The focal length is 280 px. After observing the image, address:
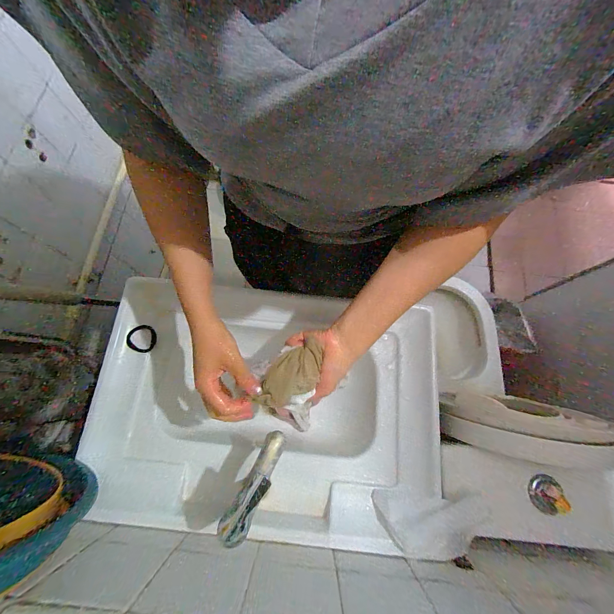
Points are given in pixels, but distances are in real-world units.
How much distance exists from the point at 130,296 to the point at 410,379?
54.9 centimetres

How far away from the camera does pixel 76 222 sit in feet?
2.455

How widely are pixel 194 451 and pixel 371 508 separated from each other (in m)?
0.315

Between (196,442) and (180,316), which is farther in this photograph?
(180,316)

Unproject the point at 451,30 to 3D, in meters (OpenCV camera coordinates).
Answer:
(0.069, -0.131, 0.134)

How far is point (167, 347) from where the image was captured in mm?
546

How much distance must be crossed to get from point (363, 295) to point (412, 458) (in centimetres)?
31.8

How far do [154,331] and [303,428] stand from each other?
350 mm

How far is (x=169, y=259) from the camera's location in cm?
34.3

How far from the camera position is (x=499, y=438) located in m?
0.661

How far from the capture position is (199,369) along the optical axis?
1.101 feet

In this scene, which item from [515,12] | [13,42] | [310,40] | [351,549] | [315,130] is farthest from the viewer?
[13,42]

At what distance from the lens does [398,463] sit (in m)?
0.483

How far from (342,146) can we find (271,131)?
0.048 m

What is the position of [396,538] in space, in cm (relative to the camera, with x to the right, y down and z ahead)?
(13.5, 35.1, 42.9)

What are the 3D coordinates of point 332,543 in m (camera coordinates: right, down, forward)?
(0.039, 0.363, 0.433)

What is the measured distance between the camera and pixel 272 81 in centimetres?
16.1

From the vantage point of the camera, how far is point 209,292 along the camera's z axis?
352mm

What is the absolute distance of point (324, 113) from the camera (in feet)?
0.554

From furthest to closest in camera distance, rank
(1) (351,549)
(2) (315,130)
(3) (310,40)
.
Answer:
(1) (351,549), (2) (315,130), (3) (310,40)

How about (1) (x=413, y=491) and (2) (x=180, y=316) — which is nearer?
(1) (x=413, y=491)

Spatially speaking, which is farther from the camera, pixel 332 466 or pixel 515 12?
pixel 332 466

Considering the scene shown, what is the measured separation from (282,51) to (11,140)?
2.549 feet
